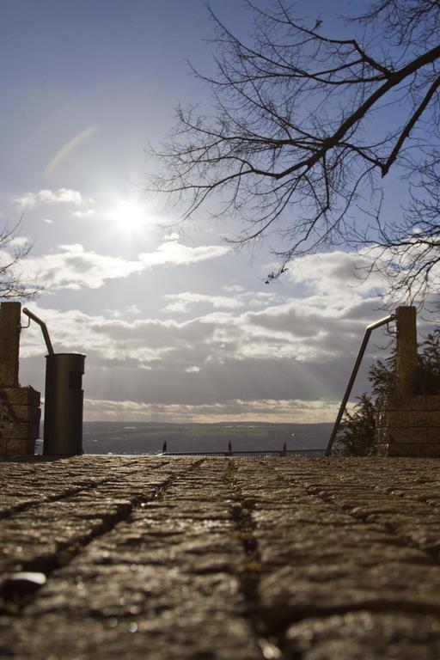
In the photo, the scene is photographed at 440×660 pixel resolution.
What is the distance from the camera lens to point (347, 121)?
6.56 metres

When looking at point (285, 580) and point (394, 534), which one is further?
point (394, 534)

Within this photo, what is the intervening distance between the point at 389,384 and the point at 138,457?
495 centimetres

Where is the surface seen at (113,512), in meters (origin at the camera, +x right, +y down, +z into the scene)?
(-0.49, 0.84, 2.71)

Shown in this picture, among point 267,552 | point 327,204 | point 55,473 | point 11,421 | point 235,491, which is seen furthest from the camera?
point 11,421

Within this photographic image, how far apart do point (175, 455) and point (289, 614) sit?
11591mm

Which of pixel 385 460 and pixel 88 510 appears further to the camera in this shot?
pixel 385 460

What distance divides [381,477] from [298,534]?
3072mm

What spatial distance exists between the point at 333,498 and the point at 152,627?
2347 mm

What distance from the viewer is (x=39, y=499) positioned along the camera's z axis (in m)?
3.19

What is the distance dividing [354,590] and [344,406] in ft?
27.9

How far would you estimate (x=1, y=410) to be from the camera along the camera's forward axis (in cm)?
875

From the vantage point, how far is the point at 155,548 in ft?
6.52

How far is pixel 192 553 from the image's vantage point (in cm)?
190

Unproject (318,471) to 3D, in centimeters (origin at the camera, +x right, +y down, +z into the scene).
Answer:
(97, 139, 583)

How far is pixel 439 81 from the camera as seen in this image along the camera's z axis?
21.4ft

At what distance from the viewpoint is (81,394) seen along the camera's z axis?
9.22 m

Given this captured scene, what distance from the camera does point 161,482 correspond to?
441 cm

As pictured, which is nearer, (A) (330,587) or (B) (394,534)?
(A) (330,587)

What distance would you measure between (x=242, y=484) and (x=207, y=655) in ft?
10.8

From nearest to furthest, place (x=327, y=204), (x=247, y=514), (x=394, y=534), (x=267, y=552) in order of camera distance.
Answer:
(x=267, y=552) < (x=394, y=534) < (x=247, y=514) < (x=327, y=204)

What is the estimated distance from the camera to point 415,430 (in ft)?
29.2

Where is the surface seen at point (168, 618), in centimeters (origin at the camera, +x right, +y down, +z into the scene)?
(-11, 62, 126)
